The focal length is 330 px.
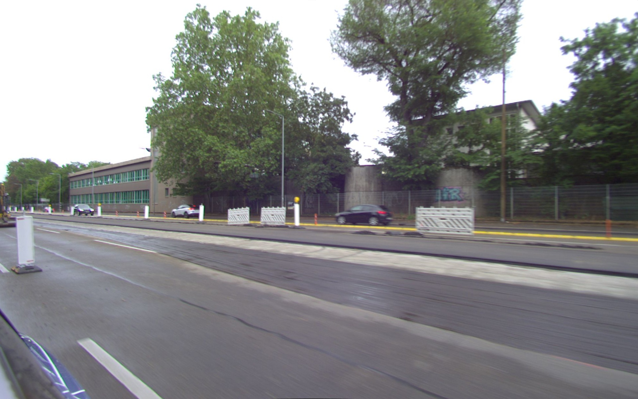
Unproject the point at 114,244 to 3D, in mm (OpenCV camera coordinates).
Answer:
(-7855, 1747, 13053)

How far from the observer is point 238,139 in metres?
47.1

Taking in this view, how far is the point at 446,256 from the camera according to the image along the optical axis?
8397 mm

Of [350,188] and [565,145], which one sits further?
[350,188]

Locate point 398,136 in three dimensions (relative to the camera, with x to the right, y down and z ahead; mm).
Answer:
(6943, -4891, 27140)

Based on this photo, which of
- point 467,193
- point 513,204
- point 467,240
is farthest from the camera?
point 467,193

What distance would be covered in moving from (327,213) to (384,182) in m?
7.61

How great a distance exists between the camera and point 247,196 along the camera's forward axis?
39662mm

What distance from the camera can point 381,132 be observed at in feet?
92.2

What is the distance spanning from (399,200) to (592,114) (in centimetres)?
1589

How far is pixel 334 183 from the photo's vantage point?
3469cm

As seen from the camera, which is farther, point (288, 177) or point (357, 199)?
point (288, 177)

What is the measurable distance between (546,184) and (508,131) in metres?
4.45

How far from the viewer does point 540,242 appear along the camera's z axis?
33.8 ft

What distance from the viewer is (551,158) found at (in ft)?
70.2

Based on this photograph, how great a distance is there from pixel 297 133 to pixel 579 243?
34777 mm

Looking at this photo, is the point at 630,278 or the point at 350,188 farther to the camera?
the point at 350,188

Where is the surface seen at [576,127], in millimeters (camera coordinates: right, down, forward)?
(15795, -4169, 19996)

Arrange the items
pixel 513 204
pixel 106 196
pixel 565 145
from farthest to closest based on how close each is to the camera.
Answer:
pixel 106 196
pixel 513 204
pixel 565 145

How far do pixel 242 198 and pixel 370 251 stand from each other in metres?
36.8

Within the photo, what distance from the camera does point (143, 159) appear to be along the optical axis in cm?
6300

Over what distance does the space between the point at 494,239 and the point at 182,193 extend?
44.2 meters

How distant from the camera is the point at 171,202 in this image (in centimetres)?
5515
